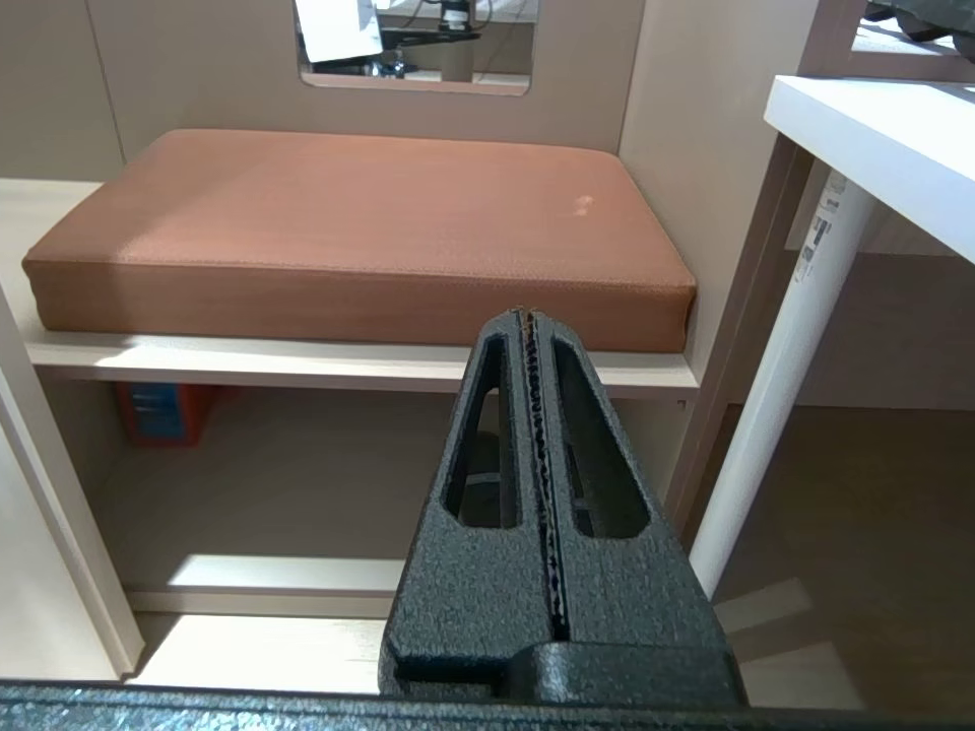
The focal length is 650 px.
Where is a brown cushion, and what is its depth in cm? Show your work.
Position in the image: (261, 235)
Opposite edges: (55, 227), (674, 249)
Size in pixels = √((674 − 55)² + (249 − 227)²) = 619 px
True size ≈ 67.6 cm
Distance = focal length × true size / size in pixels = 650 × 67.6 / 619 = 71.0 cm
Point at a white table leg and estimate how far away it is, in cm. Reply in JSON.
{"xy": [844, 206], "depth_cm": 48.2}
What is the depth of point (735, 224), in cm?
59.7
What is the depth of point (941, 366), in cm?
130.0
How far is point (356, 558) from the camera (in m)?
0.909
